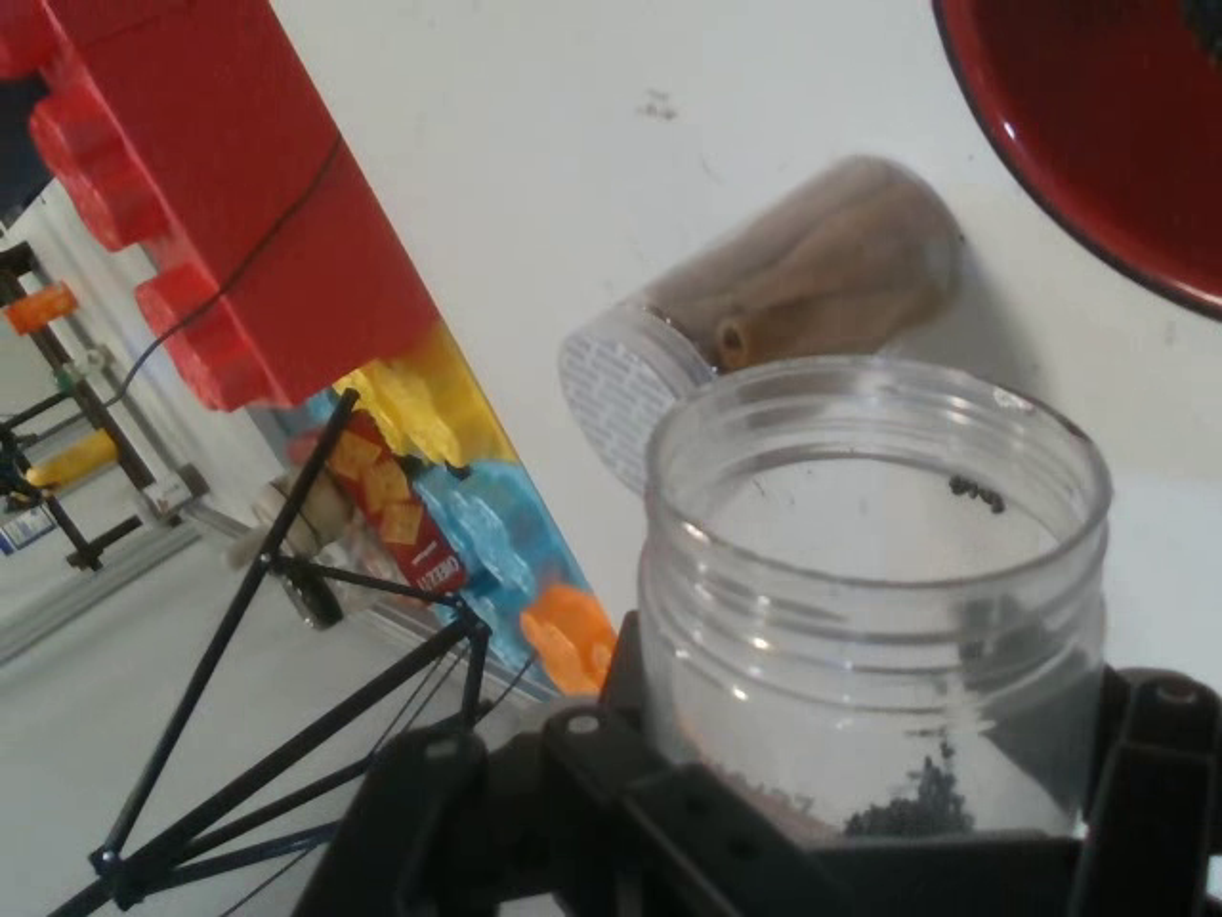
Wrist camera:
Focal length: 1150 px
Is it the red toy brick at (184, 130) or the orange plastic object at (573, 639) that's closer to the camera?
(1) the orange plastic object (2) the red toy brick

(2)

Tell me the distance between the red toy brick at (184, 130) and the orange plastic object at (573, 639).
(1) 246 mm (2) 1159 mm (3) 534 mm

(3)

